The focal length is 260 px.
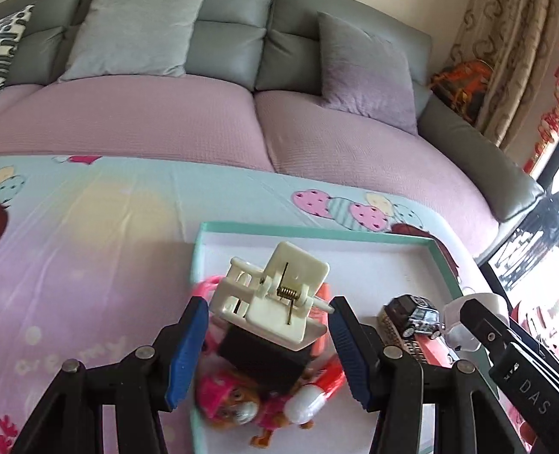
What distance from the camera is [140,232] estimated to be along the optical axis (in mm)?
232

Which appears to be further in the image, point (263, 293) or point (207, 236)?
point (207, 236)

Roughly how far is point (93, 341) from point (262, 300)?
15.9cm

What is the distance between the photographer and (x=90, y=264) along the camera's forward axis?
0.190 meters

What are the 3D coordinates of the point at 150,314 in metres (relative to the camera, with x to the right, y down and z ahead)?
(-0.102, 0.069, 0.182)

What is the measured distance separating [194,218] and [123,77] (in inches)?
22.93

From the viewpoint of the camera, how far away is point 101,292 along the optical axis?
0.584ft

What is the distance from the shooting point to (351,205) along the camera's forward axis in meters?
0.364

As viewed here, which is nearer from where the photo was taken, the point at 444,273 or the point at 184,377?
the point at 184,377

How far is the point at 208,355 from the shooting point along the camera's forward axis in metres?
0.148

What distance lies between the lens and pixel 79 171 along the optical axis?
0.265m

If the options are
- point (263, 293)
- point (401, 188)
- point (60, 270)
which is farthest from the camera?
point (401, 188)

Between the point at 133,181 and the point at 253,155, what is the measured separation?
0.744 feet

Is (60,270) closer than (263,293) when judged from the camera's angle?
No

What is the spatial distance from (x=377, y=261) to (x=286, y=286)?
0.223 metres

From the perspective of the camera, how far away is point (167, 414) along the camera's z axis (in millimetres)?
134

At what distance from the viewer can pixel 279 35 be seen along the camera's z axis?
2.479 feet

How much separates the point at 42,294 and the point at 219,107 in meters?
0.496

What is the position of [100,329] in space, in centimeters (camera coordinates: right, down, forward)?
(-13.8, 7.9, 15.8)

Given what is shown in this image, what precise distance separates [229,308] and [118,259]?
0.159 meters

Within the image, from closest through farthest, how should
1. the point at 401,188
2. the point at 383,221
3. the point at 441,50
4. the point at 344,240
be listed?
1. the point at 344,240
2. the point at 383,221
3. the point at 401,188
4. the point at 441,50

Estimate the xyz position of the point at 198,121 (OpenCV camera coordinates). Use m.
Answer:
(-0.150, -0.199, 0.447)

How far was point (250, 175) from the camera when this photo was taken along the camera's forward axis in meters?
0.353
